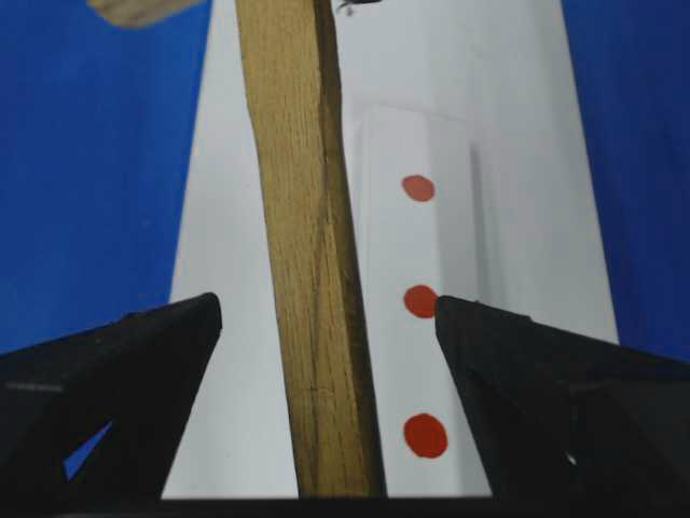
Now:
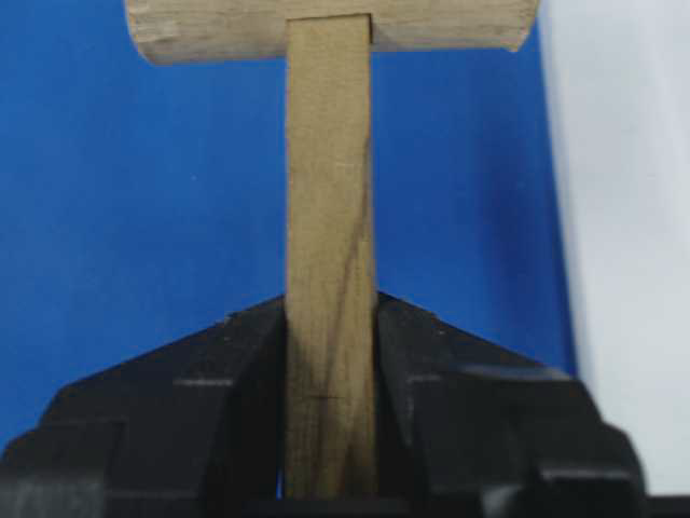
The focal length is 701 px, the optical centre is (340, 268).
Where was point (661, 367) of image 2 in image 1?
[222, 394]
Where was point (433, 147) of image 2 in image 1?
[68, 183]
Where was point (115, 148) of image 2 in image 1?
out of view
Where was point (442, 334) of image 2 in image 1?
on the gripper
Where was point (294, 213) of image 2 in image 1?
moved
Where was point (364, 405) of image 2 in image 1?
moved
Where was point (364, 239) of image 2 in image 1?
moved
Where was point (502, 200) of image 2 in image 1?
[120, 237]
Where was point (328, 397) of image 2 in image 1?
moved
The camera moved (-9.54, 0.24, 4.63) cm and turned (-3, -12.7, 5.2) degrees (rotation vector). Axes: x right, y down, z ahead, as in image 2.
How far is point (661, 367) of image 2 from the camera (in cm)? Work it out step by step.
Match in image 1: (222, 394)
Lens distortion: small
Without the rotation = (222, 394) rotated by (3, 12.7, -5.2) degrees = (389, 358)
Disparity in x = 389 - 661 = -272 px
Pixels from centre = 389 - 340 = 49 px
Depth = (focal length · move right - pixels from centre · move ahead) / disparity = (701 · (-9.54) - 49 · 4.63) / (-272) = (-6687.54 - 226.87) / (-272) = -6914.41 / (-272) = 25.4 cm
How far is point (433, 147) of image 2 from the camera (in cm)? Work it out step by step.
Match in image 1: (68, 183)
Lens distortion: small
Without the rotation = (68, 183) rotated by (3, 12.7, -5.2) degrees = (226, 168)
Disparity in x = 226 - 433 = -207 px
Pixels from centre = 226 - 340 = -114 px
Depth = (focal length · move right - pixels from centre · move ahead) / disparity = (701 · (-9.54) - (-114) · 4.63) / (-207) = (-6687.54 - (-527.82)) / (-207) = -6159.72 / (-207) = 29.8 cm
